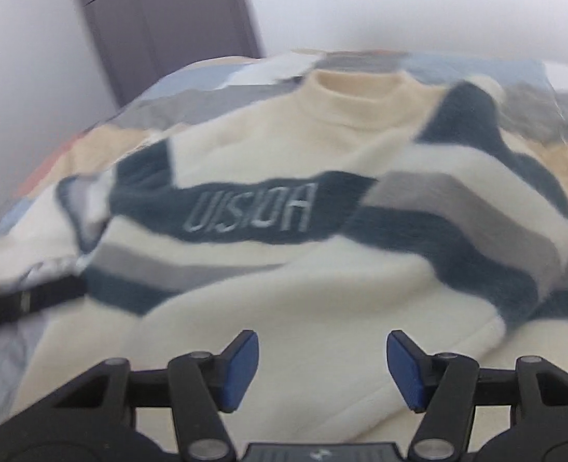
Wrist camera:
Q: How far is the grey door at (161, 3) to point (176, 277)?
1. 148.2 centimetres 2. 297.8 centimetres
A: 1
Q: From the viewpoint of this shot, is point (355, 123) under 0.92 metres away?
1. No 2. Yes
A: 2
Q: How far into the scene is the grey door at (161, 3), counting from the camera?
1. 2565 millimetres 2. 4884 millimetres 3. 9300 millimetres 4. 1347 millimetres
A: 4
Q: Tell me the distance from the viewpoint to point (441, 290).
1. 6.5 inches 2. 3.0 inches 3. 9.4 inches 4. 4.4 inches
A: 3
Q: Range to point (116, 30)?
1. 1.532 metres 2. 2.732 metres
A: 1
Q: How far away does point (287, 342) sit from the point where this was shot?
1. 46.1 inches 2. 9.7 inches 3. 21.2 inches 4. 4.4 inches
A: 2
